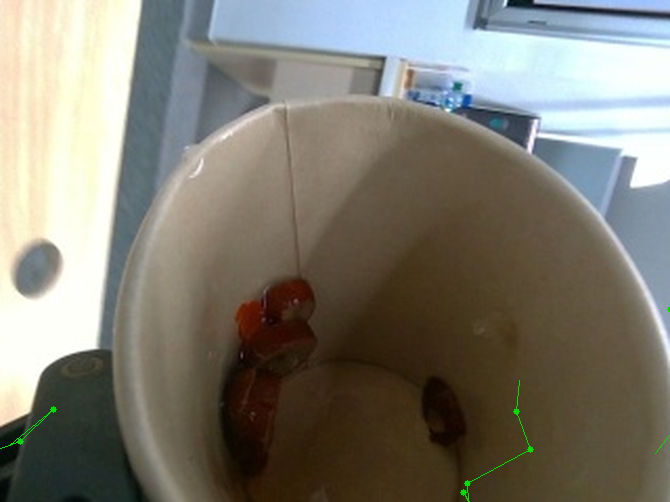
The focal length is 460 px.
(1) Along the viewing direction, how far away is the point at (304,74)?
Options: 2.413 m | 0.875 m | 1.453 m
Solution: 1.453 m
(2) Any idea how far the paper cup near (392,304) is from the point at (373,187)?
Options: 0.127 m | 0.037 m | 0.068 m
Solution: 0.037 m
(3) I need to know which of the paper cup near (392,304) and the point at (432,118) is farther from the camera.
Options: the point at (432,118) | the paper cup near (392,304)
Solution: the paper cup near (392,304)
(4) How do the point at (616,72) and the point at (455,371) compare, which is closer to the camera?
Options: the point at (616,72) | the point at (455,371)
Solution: the point at (455,371)
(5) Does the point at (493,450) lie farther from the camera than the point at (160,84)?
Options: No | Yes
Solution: No
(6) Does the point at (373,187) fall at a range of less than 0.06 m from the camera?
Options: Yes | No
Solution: No
